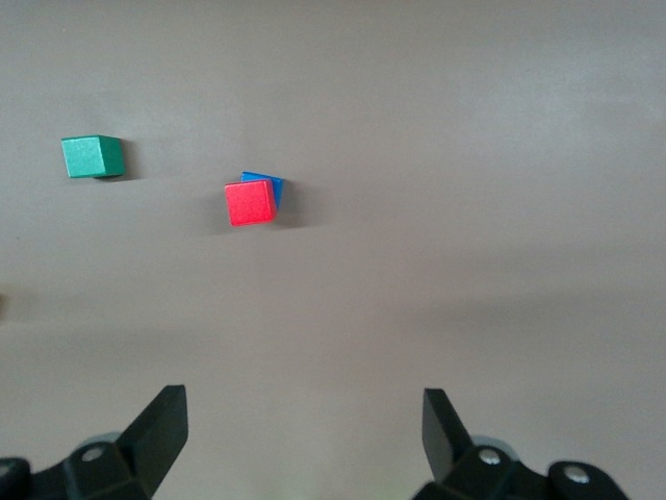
| the red block horizontal offset from tool tip | Left 0.086 meters. |
| the blue cube horizontal offset from tool tip | Left 0.060 meters. |
| end effector to the blue cube axial | 0.385 meters. |
